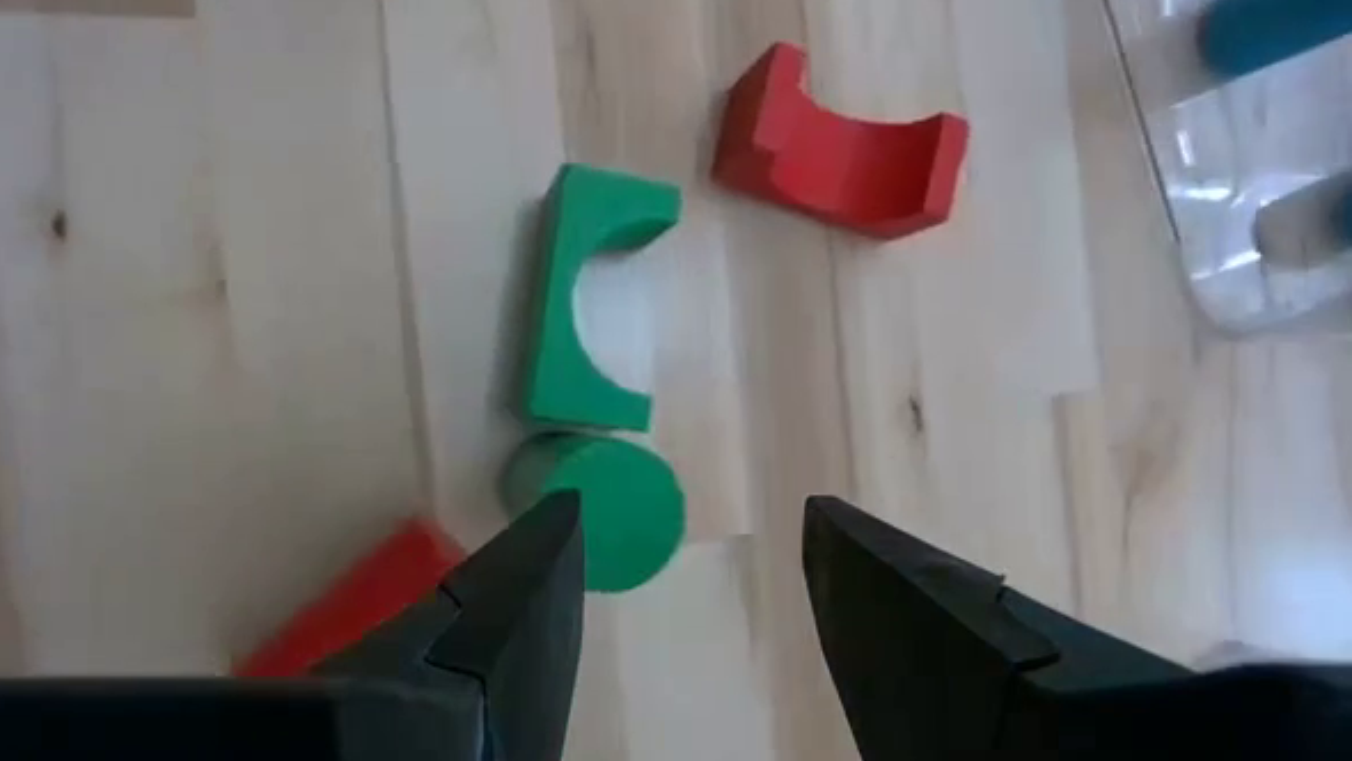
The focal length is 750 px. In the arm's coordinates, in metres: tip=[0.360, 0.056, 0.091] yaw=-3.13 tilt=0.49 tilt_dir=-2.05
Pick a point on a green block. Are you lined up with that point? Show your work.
Green block: pixel (610, 209)
Going straight down, the gripper lands at: (644, 501)
Gap right in the picture ≈ 0.000 m
Gap up in the picture ≈ 0.066 m
Picture right, in the arm's axes = (cos(yaw), sin(yaw)) = (cos(-3.13), sin(-3.13)) = (-1.000, -0.012)
Picture up, in the arm's axes = (-sin(yaw), cos(yaw)) = (0.012, -1.000)
Move = gap right × picture right + gap up × picture up = 0.000 × (-1.000, -0.012) + 0.066 × (0.012, -1.000) = (0.001, -0.066) m
Target = tip + move = (0.360, 0.056) + (0.001, -0.066) = (0.361, -0.010) m
Length of the move = √(0.001² + (-0.066)²) = 0.066 m
Lined up (within 0.02 m)? 0.066 ≥ 0.02, so no
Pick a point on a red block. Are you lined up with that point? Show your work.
Red block: pixel (865, 173)
Going straight down, the gripper lands at: (644, 501)
Gap right in the picture ≈ 0.078 m
Gap up in the picture ≈ 0.089 m
Picture right, in the arm's axes = (cos(yaw), sin(yaw)) = (cos(-3.13), sin(-3.13)) = (-1.000, -0.012)
Picture up, in the arm's axes = (-sin(yaw), cos(yaw)) = (0.012, -1.000)
Move = gap right × picture right + gap up × picture up = 0.078 × (-1.000, -0.012) + 0.089 × (0.012, -1.000) = (-0.077, -0.090) m
Target = tip + move = (0.360, 0.056) + (-0.077, -0.090) = (0.283, -0.034) m
Length of the move = √((-0.077)² + (-0.090)²) = 0.118 m
Lined up (within 0.02 m)? 0.118 ≥ 0.02, so no
